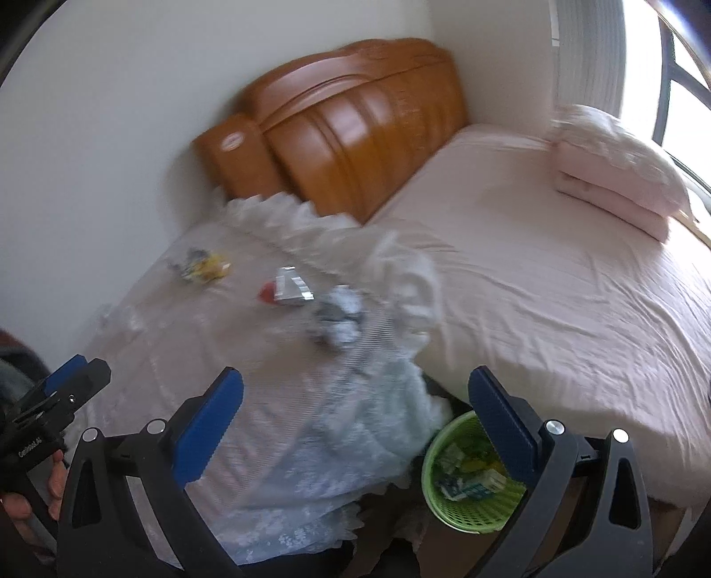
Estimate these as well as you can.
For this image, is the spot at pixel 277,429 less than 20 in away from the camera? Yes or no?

Yes.

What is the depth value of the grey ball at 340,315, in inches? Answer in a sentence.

The camera is separated from the grey ball at 340,315 by 10.9 in.

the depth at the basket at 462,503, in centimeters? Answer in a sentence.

The basket at 462,503 lies at roughly 50.9 cm from the camera.

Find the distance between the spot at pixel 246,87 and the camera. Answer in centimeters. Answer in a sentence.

From where the picture was taken, the spot at pixel 246,87 is about 52.7 cm away.

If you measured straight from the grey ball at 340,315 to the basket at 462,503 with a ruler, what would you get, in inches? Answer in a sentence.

The segment joining the grey ball at 340,315 and the basket at 462,503 has a length of 25.1 in.

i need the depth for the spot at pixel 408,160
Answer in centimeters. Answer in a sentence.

Seen from the camera, the spot at pixel 408,160 lies at a depth of 97.3 cm.

